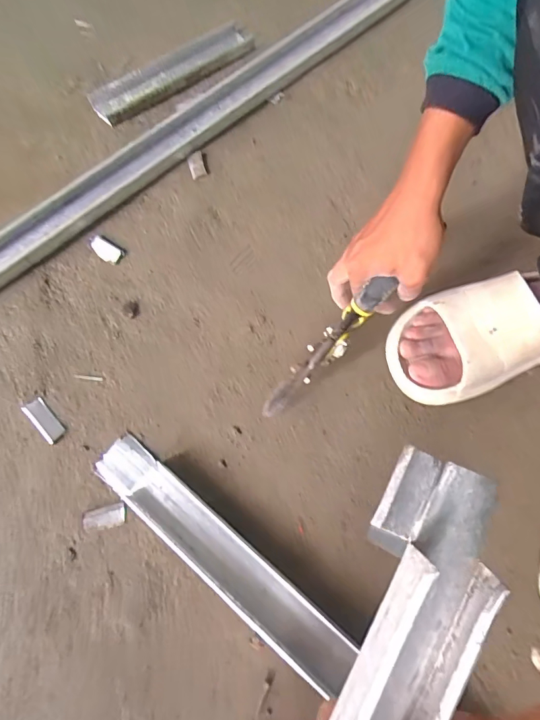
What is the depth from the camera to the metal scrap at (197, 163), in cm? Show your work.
Edges: (195, 152), (201, 178)
Actual size parallel to the image plane ≈ 3.4 cm
Size in the image = √((201 - 195)² + (178 - 152)²) = 27 px
Focal length ≈ 440 px
Distance = focal length × actual size / size in the image = 440 × 3.4 / 27 = 55.4 cm
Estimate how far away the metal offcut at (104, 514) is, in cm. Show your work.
Edges: (82, 523), (126, 513)
Actual size parallel to the image plane ≈ 4.4 cm
Size in the image = √((126 - 82)² + (523 - 513)²) = 45 px
Distance = focal length × actual size / size in the image = 440 × 4.4 / 45 = 43.0 cm
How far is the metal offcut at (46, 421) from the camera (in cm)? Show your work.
Edges: (29, 402), (60, 440)
Actual size parallel to the image plane ≈ 5.0 cm
Size in the image = √((60 - 29)² + (440 - 402)²) = 49 px
Distance = focal length × actual size / size in the image = 440 × 5.0 / 49 = 44.9 cm
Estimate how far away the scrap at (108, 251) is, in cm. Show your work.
Edges: (90, 240), (121, 260)
Actual size parallel to the image plane ≈ 4.5 cm
Size in the image = √((121 - 90)² + (260 - 240)²) = 37 px
Distance = focal length × actual size / size in the image = 440 × 4.5 / 37 = 53.5 cm
